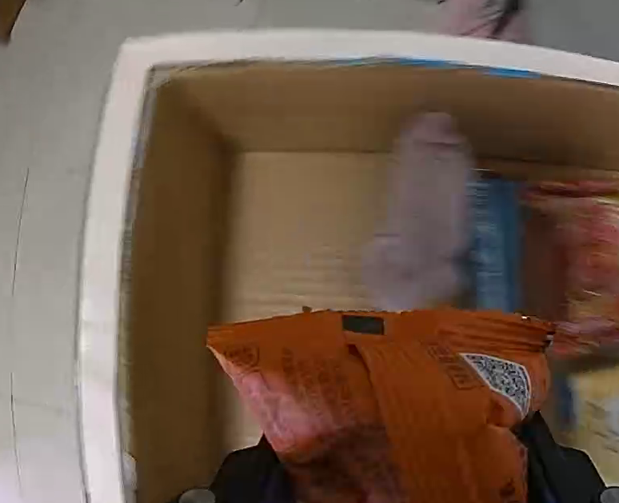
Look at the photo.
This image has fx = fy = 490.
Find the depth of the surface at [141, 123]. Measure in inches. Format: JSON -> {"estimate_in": 8.4}
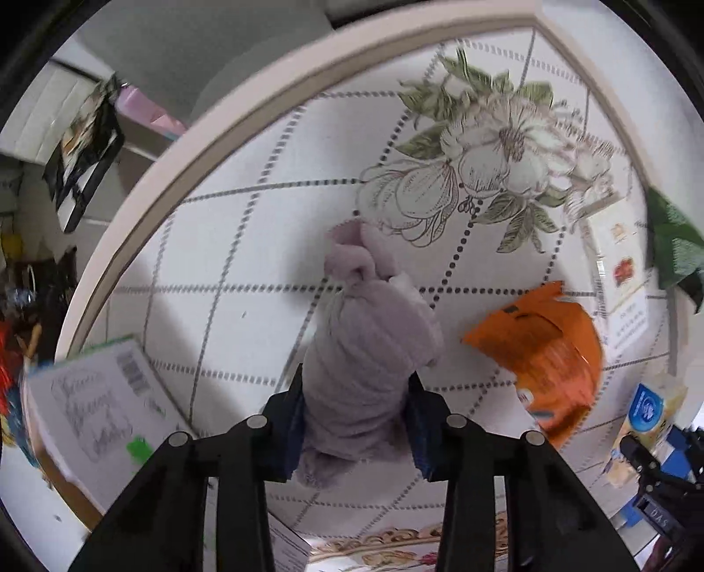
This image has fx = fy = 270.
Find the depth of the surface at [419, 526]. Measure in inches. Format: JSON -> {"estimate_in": 5.9}
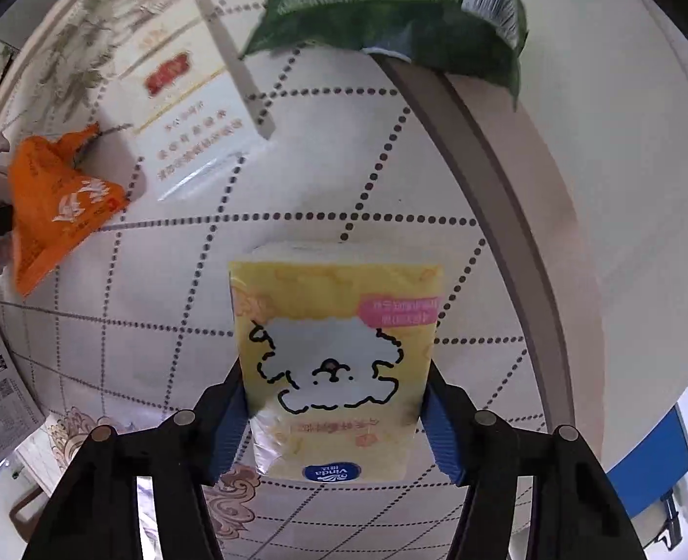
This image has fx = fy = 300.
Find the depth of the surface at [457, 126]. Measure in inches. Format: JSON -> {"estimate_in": 4.3}
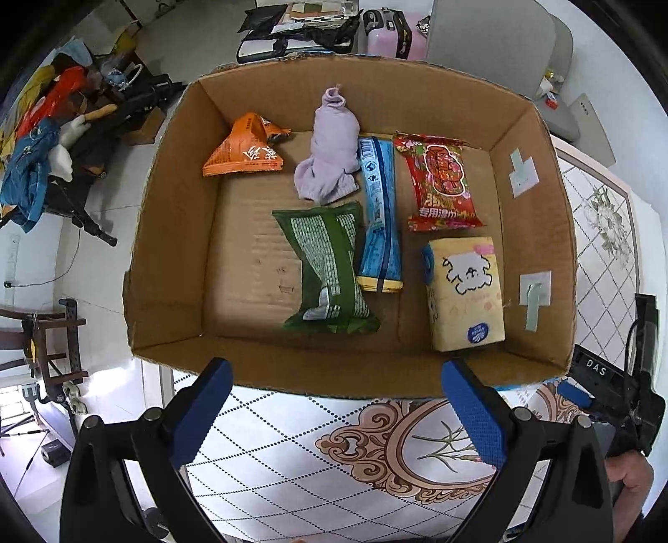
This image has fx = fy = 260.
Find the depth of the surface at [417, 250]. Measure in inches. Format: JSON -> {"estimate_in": 9.4}
